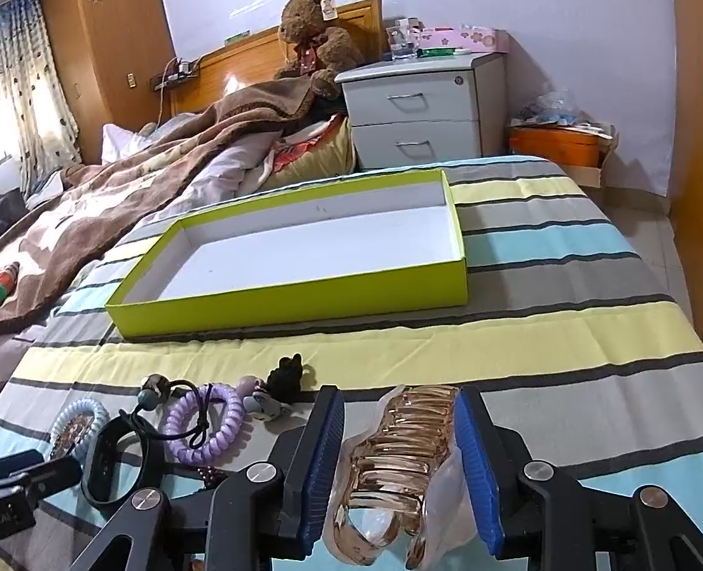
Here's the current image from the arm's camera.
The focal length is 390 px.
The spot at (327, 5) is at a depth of 1061 millimeters.
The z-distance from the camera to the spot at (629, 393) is 148 millimeters.
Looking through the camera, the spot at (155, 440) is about 182 millimeters away.
